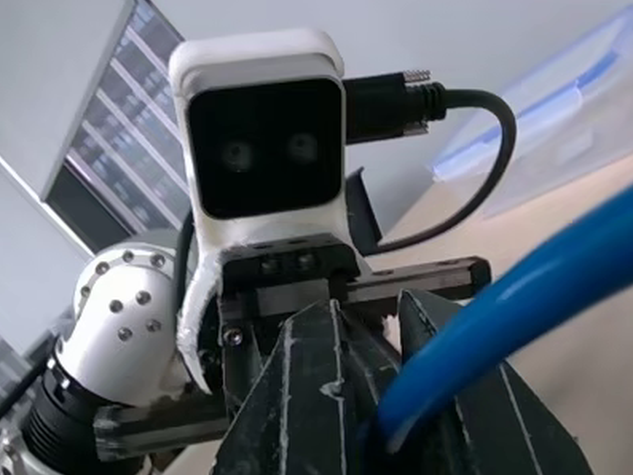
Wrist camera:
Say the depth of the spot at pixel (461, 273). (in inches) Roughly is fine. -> About 8 inches
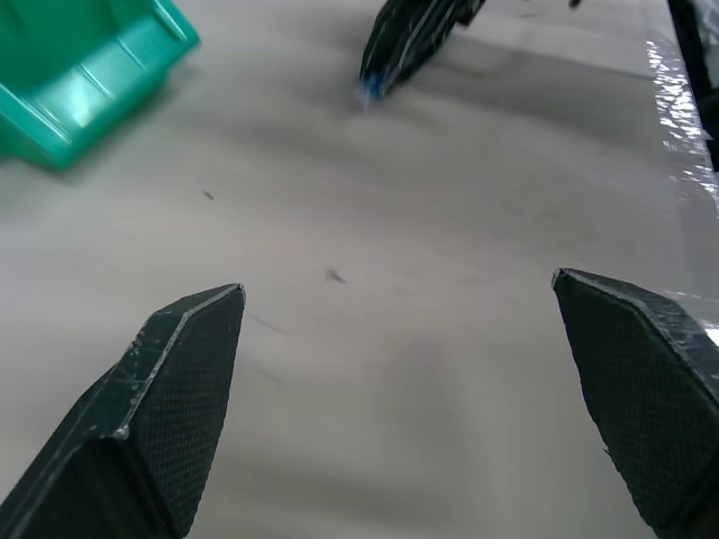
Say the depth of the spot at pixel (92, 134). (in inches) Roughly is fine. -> About 9 inches
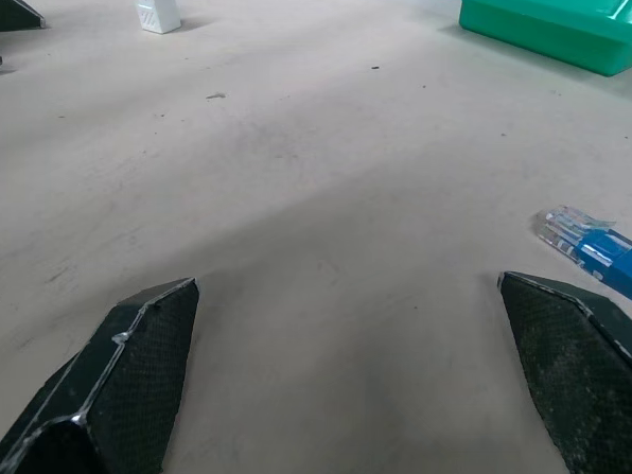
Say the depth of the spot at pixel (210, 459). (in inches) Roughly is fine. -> About 3 inches
